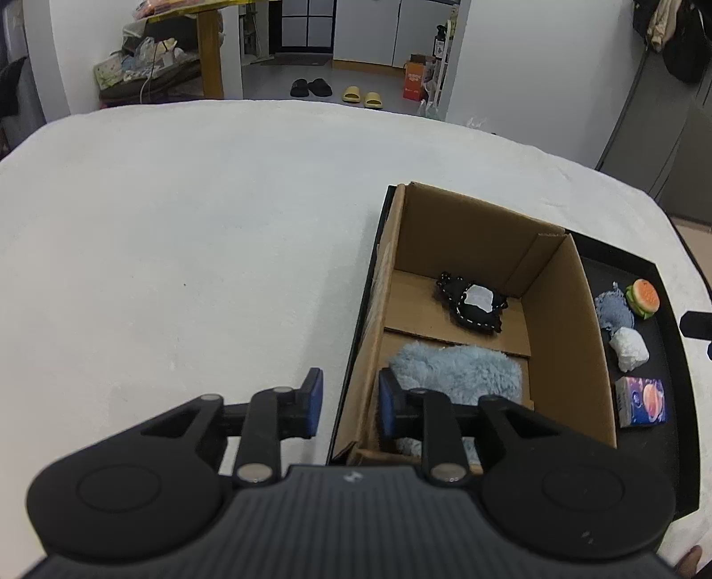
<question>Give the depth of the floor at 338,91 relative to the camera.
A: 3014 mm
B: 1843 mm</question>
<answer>B: 1843 mm</answer>
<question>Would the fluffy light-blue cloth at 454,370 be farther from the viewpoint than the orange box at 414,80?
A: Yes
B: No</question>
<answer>B: No</answer>
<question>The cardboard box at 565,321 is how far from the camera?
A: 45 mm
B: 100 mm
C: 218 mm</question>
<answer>C: 218 mm</answer>
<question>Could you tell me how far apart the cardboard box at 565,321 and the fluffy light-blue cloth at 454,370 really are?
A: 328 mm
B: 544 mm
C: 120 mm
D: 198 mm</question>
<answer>C: 120 mm</answer>
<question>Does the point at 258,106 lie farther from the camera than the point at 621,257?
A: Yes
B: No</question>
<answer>A: Yes</answer>
